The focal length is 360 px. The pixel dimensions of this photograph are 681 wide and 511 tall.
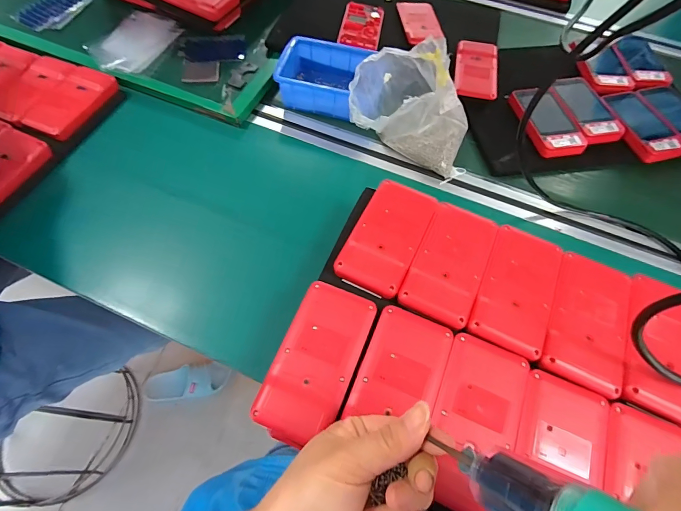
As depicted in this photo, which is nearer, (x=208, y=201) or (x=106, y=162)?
(x=106, y=162)

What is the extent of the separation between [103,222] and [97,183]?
0.175 ft

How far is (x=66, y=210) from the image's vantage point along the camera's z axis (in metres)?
0.459

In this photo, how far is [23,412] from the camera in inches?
21.01

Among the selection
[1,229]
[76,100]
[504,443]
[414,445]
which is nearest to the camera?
[414,445]

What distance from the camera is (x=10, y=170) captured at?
431 mm

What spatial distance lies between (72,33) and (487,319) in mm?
756

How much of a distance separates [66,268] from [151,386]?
0.731 m

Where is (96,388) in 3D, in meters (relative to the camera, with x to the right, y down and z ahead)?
(-0.628, 0.341, 0.948)

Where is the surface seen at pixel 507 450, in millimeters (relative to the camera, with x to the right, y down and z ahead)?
(121, 141, 268)

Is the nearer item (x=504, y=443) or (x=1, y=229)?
(x=504, y=443)

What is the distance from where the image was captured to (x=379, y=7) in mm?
609

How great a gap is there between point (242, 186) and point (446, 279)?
382 millimetres

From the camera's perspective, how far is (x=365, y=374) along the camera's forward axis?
287mm

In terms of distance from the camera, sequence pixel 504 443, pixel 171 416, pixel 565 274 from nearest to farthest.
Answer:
pixel 504 443, pixel 565 274, pixel 171 416

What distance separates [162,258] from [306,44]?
0.382 metres

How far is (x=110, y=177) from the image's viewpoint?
488 millimetres

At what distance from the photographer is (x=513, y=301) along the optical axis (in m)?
0.316

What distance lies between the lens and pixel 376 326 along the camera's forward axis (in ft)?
0.999

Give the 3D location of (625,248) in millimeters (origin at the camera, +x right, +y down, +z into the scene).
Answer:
(348, -9, 442)

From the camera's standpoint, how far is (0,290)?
644mm

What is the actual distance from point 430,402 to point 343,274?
0.409ft

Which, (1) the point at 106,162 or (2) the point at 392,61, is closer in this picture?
(2) the point at 392,61
